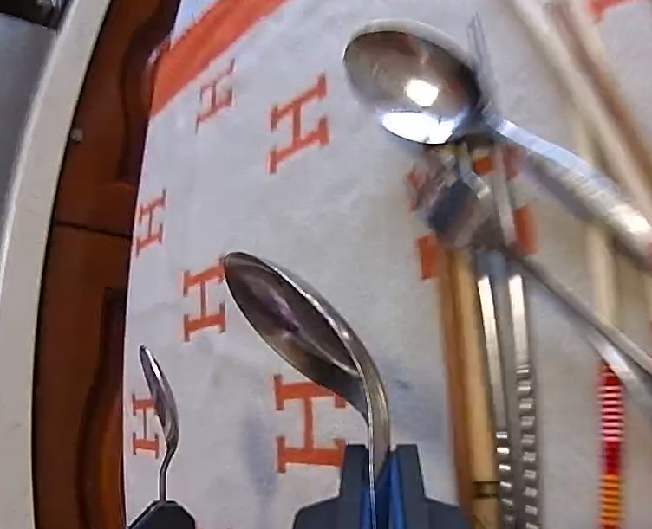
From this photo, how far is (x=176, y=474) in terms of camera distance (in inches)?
11.55

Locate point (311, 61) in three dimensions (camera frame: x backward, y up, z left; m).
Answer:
(-0.274, 0.111, 0.009)

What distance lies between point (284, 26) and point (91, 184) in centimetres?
28.0

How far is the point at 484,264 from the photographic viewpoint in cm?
16.8

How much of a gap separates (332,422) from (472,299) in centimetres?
8.0

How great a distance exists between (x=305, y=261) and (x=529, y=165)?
0.112m

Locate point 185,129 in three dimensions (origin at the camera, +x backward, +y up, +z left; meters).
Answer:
(-0.380, 0.102, 0.106)

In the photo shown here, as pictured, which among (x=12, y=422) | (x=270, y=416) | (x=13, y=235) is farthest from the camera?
(x=13, y=235)

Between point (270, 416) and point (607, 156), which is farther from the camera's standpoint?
point (270, 416)

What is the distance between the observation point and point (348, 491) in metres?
0.097

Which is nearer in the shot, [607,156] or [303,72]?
[607,156]

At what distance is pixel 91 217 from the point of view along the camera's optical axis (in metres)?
0.481

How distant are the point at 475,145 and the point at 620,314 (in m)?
0.080

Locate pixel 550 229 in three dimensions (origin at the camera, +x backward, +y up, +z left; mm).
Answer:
(-155, 12, -69)

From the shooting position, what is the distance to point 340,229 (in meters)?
0.227

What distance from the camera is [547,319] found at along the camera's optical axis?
149 millimetres

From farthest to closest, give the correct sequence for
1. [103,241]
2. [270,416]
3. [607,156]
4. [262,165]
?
[103,241], [262,165], [270,416], [607,156]

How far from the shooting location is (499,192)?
6.74 inches

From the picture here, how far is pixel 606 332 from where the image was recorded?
0.133 meters

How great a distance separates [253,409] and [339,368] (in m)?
0.114

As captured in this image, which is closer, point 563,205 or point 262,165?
point 563,205

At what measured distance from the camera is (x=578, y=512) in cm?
12.6
